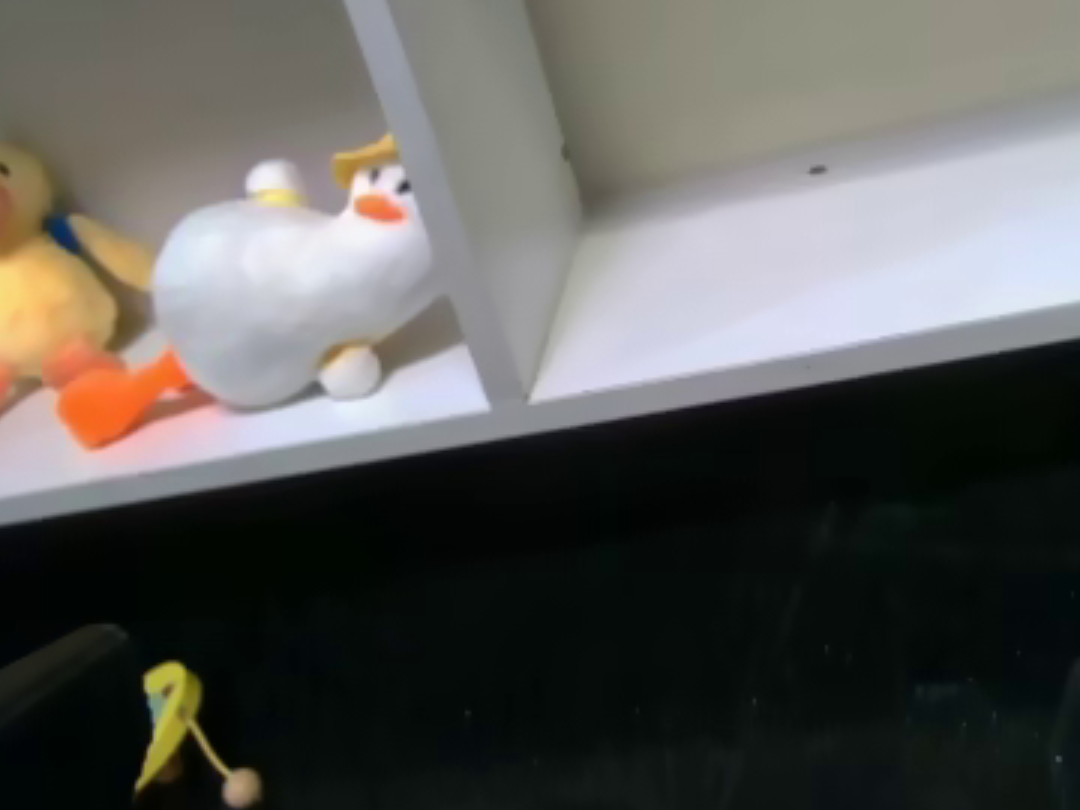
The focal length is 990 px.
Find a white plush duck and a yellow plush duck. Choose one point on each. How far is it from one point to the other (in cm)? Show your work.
White plush duck: at (289, 283), depth ≈ 34.0 cm
Yellow plush duck: at (22, 286), depth ≈ 43.1 cm
Offset across the image ≈ 14.9 cm
Depth offset = 43.1 - 34.0 = 9.1 cm
Total distance = sqrt(offset across the image^2 + depth offset^2) = sqrt(14.9^2 + 9.1^2) = 17.5 cm
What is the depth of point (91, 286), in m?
0.45
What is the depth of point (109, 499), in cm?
35.1
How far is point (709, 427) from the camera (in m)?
0.44
